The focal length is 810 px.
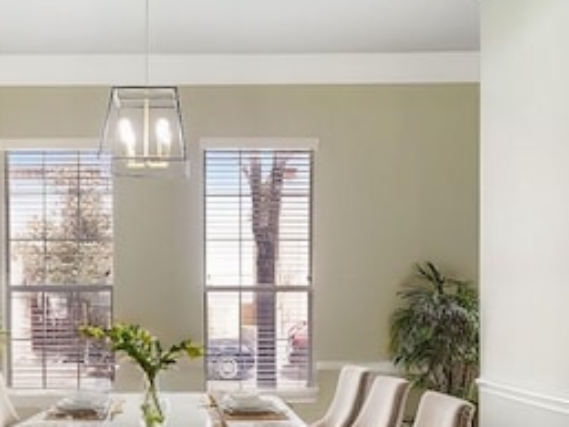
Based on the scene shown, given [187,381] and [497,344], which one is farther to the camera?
[187,381]

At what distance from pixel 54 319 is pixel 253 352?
141 cm

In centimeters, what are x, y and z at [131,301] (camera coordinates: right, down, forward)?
(-105, 61, 547)

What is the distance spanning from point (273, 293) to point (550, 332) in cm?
249

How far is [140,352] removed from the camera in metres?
2.77

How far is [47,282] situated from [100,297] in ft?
1.27

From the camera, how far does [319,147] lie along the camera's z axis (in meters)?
5.73

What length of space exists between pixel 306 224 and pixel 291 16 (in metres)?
1.45

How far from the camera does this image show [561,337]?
3.32 m

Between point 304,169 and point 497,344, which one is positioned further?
point 304,169

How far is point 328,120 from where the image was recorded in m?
5.75

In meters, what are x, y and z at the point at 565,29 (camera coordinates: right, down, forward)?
(1.07, -0.70, 3.43)

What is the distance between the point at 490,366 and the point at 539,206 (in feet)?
2.99

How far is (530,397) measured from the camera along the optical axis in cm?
354

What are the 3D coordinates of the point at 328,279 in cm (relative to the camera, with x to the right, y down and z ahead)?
(29, 46, 563)

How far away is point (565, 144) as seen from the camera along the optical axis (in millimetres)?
3370

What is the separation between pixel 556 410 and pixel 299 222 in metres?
2.71

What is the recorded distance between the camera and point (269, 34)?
17.2ft

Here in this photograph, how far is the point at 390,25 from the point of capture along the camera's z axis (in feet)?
17.1

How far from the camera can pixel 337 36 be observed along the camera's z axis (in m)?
5.36
